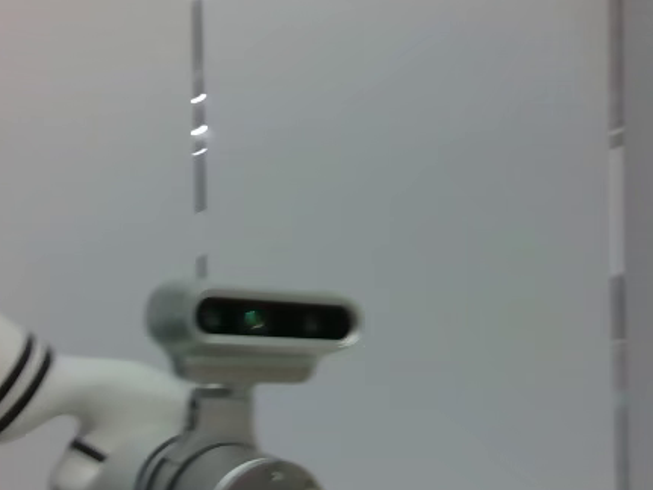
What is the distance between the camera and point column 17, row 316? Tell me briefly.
Around 807 millimetres.
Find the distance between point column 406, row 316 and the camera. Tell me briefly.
It's roughly 859 millimetres from the lens.
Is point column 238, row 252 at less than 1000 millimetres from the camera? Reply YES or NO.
YES
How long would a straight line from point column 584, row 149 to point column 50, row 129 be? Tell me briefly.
approx 495 millimetres
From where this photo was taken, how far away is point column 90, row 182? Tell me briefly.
Roughly 823 millimetres from the viewpoint.
